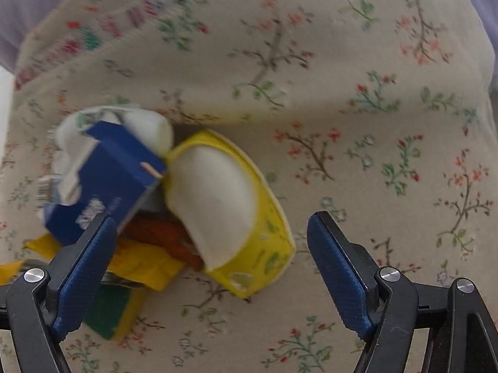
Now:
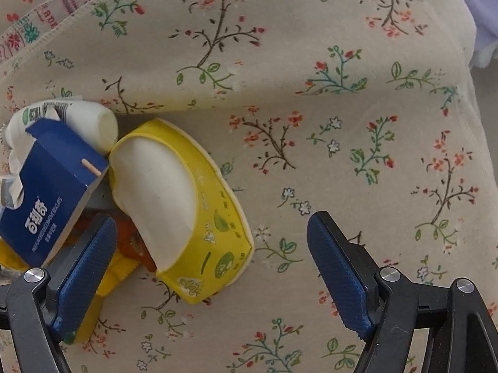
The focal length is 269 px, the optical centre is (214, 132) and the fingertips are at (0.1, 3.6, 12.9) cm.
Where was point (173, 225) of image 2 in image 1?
[231, 225]
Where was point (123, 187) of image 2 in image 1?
[178, 191]
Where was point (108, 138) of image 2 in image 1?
[164, 145]
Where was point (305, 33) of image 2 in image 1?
[348, 58]
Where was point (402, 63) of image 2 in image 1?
[430, 87]
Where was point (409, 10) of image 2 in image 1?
[437, 40]
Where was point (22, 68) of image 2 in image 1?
[78, 74]
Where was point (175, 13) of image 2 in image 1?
[235, 34]
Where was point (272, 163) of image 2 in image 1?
[312, 174]
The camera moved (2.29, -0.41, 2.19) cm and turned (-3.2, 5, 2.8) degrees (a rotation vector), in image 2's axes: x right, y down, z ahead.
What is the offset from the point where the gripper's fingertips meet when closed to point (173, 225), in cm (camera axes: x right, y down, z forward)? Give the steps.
Same point in image 1: (231, 225)
Lens distortion: too large to triangulate
Depth ~ 14.8 cm
Right of the camera ~ -2.4 cm
Down from the camera ~ 5.4 cm
From the fingertips = (right, down, depth) - fingertips = (-2.4, 5.4, 14.8) - (0.1, 3.6, 12.9) = (-2.5, 1.8, 1.9) cm
Between the fingers? no
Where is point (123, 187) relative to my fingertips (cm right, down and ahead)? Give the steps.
Same point in image 1: (178, 191)
Lens distortion: too large to triangulate
Depth ~ 16.8 cm
Right of the camera ~ -6.0 cm
Down from the camera ~ 3.6 cm
From the fingertips = (right, down, depth) - fingertips = (-6.0, 3.6, 16.8) - (0.1, 3.6, 12.9) = (-6.1, 0.0, 3.9) cm
Between the fingers? no
